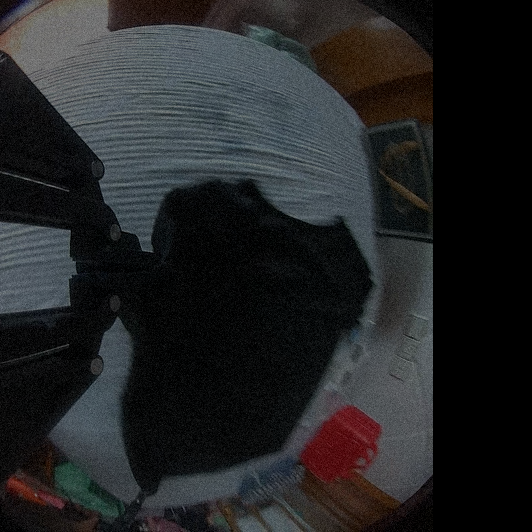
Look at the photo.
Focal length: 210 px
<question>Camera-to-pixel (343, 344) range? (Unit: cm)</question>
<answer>34.2 cm</answer>
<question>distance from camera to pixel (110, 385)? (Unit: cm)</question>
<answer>20.0 cm</answer>
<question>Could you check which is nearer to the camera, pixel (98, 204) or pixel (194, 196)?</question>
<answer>Pixel (98, 204)</answer>
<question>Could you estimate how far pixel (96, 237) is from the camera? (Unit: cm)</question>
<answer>7.2 cm</answer>
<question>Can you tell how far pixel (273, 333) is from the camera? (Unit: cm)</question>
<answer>25.9 cm</answer>
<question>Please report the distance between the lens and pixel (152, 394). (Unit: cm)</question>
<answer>21.7 cm</answer>
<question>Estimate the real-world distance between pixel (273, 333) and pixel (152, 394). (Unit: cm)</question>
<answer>18.3 cm</answer>
